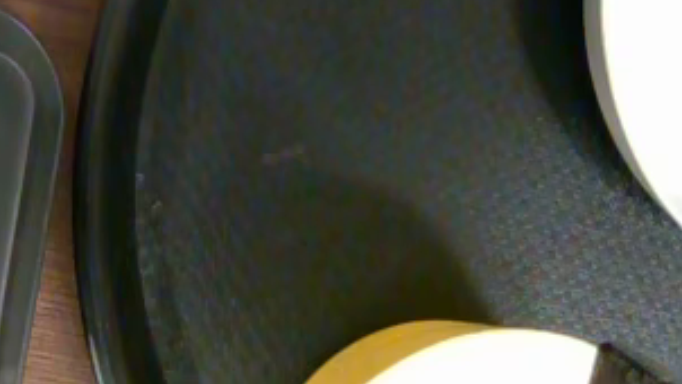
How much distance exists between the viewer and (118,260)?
19.6 centimetres

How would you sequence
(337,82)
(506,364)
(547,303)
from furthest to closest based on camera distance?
1. (547,303)
2. (337,82)
3. (506,364)

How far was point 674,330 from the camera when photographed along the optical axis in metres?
0.261

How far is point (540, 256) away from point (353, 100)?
0.079 m

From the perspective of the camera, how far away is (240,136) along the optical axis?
0.677ft

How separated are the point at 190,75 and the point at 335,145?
4.7 centimetres

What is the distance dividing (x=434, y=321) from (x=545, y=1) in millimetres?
103

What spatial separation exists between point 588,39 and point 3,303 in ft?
0.610

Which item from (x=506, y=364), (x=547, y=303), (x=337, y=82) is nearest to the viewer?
(x=506, y=364)

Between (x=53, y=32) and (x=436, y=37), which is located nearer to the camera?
(x=53, y=32)

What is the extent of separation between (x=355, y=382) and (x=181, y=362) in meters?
0.056

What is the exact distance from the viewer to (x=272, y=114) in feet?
0.685

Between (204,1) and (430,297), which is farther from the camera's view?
(430,297)

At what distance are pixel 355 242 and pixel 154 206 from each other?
6.0cm

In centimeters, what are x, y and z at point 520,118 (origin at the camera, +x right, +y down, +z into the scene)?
(5.4, -2.3, 23.4)

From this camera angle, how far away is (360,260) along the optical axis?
223 mm

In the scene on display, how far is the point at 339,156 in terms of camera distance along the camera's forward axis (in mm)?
217

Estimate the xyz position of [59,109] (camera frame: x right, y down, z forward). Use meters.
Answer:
(-0.075, -0.022, 0.187)

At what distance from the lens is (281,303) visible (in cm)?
21.7

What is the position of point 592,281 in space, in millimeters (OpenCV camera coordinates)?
(79, 28, 249)

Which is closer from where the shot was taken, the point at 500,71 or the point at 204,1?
the point at 204,1

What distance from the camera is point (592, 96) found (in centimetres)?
24.1

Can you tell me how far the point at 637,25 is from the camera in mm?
238
